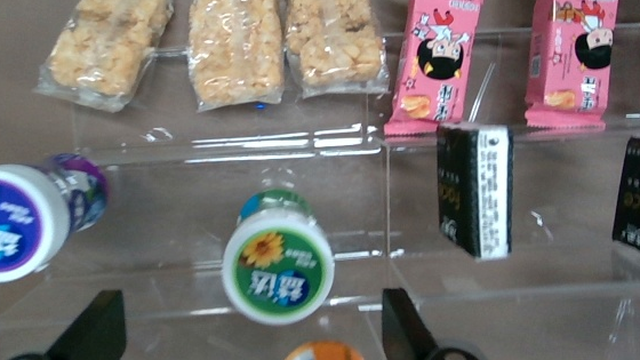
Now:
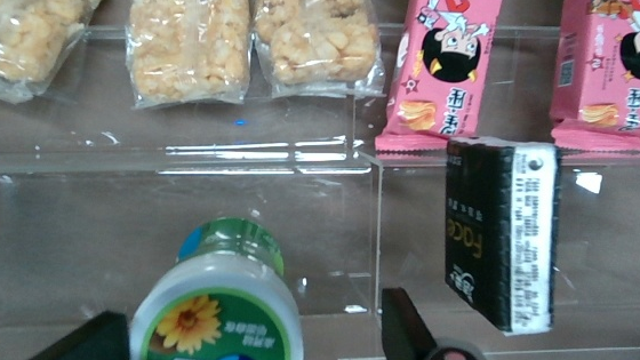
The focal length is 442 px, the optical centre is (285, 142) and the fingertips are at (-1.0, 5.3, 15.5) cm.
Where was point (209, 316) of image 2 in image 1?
[276, 245]
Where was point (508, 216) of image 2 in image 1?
[475, 178]
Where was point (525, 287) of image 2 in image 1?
[489, 226]
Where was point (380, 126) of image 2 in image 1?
[388, 115]
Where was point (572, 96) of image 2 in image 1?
[539, 85]
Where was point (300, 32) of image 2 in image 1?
[322, 46]
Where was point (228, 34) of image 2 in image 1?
[267, 51]
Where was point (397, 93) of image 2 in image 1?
[399, 90]
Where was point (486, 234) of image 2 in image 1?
[462, 191]
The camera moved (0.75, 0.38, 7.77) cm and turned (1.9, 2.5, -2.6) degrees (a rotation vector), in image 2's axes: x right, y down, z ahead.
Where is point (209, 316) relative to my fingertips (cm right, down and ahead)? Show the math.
Same point in image 1: (276, 245)
Lens distortion: small
Without the rotation = (276, 245) rotated by (-1.9, -2.5, 2.6) degrees = (251, 260)
Disparity in y = 260 - 316 = -56 px
Pixels from centre = 260 - 142 = 118 px
Depth = (focal length * move down - pixels from centre * move ahead) / disparity = (442 * 0.38 - 118 * 7.77) / (-56) = (167.96 - 916.86) / (-56) = -748.9 / (-56) = 13.4 cm
Right of the camera = (x - centre x) * depth / focal length = (209 - 285) * 13.4 / 442 = -2.3 cm
Down from the camera = (y - centre y) * depth / focal length = (316 - 142) * 13.4 / 442 = 5.3 cm
From the fingertips = (right, down, depth) - fingertips = (-2.3, 5.3, 13.4) - (-1.0, 5.3, 15.5) = (-1.3, 0.0, -2.1) cm
Between the fingers? yes
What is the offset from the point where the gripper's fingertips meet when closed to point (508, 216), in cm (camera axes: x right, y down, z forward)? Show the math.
Same point in image 1: (475, 178)
Lens distortion: small
Without the rotation = (475, 178) rotated by (-1.9, -2.5, 2.6) degrees = (451, 200)
Disparity in x = 451 - 508 = -57 px
Pixels from centre = 451 - 285 = 166 px
Depth = (focal length * move right - pixels from centre * move ahead) / disparity = (442 * 0.75 - 166 * 7.77) / (-57) = (331.5 - 1289.82) / (-57) = -958.32 / (-57) = 16.8 cm
Right of the camera = (x - centre x) * depth / focal length = (508 - 285) * 16.8 / 442 = 8.5 cm
Down from the camera = (y - centre y) * depth / focal length = (216 - 142) * 16.8 / 442 = 2.8 cm
From the fingertips = (right, down, depth) - fingertips = (8.5, 2.8, 16.8) - (-1.0, 5.3, 15.5) = (9.5, -2.5, 1.3) cm
Between the fingers? no
